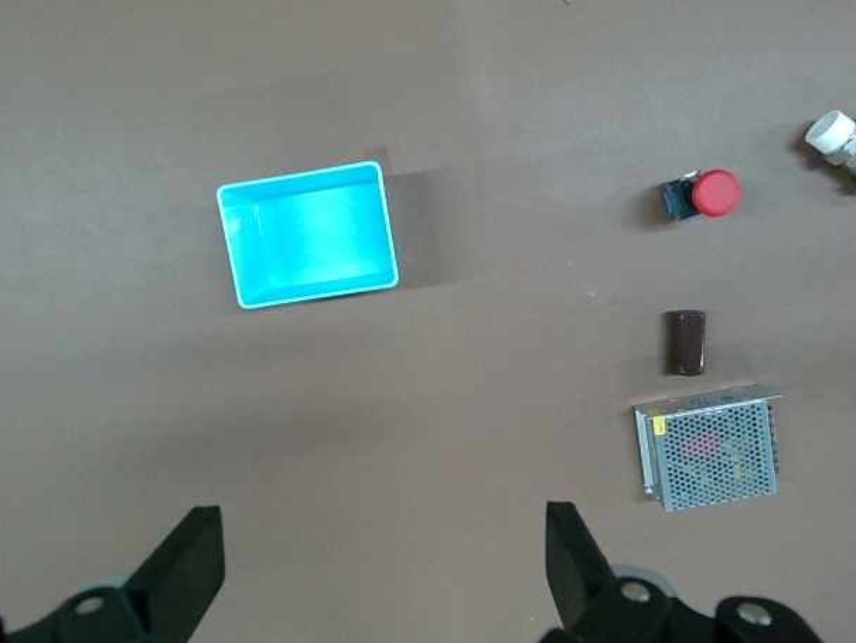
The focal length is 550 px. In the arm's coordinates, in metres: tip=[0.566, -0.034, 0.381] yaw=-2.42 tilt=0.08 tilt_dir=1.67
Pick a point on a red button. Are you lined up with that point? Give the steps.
Red button: pixel (718, 189)
Going straight down, the gripper lands at: (429, 312)
Gap right in the picture ≈ 0.245 m
Gap up in the picture ≈ 0.111 m
Picture right, in the arm's axes = (cos(yaw), sin(yaw)) = (cos(-2.42), sin(-2.42)) = (-0.751, -0.661)
Picture up, in the arm's axes = (-sin(yaw), cos(yaw)) = (0.661, -0.751)
Move = gap right × picture right + gap up × picture up = 0.245 × (-0.751, -0.661) + 0.111 × (0.661, -0.751) = (-0.111, -0.245) m
Target = tip + move = (0.566, -0.034) + (-0.111, -0.245) = (0.455, -0.279) m
Distance to move = √((-0.111)² + (-0.245)²) = 0.269 m
Lined up (within 0.02 m)? 0.269 ≥ 0.02, so no
